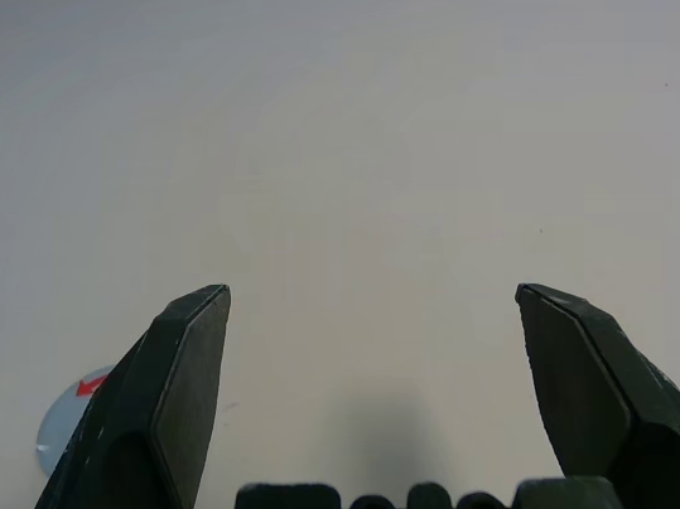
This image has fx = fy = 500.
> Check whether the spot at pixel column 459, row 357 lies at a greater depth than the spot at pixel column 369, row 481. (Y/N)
Y
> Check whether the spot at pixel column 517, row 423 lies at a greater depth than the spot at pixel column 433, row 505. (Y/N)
Y
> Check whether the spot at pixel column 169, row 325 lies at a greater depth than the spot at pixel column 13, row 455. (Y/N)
N
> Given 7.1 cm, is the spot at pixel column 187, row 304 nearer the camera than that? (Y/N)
N
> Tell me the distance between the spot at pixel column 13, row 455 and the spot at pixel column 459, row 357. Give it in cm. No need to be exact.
18 cm
